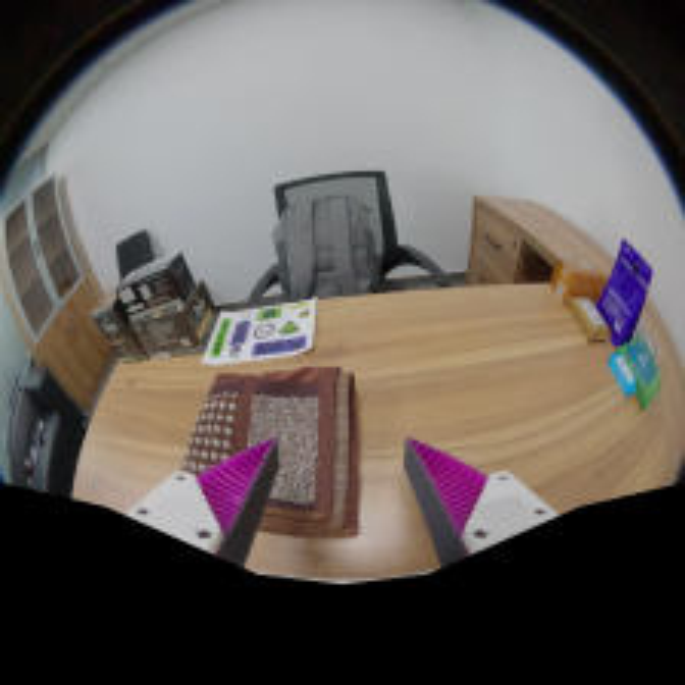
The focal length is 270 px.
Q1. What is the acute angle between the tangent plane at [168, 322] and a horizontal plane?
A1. 85 degrees

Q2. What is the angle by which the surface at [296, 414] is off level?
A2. 13 degrees

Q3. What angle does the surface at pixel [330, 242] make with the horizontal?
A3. 55 degrees

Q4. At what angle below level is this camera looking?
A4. 44 degrees

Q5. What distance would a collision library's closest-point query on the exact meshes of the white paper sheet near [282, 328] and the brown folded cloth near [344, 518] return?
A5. 114 millimetres

